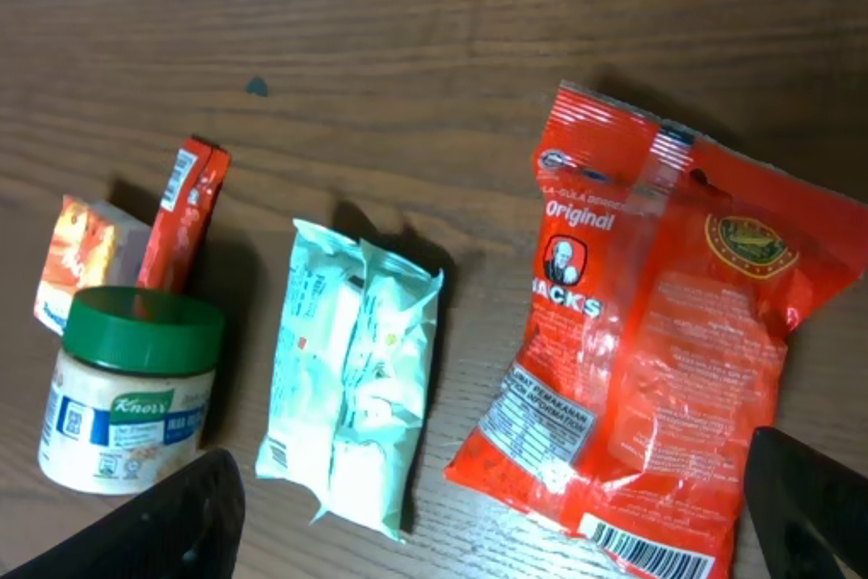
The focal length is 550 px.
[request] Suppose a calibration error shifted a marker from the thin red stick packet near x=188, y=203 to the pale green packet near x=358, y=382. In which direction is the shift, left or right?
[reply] right
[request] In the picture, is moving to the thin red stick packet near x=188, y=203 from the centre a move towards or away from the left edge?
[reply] towards
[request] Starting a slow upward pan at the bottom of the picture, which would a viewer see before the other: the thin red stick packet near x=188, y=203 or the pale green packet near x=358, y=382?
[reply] the pale green packet
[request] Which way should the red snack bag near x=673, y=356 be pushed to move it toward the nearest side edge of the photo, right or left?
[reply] right
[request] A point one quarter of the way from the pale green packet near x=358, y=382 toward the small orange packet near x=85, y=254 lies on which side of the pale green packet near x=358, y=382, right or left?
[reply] left
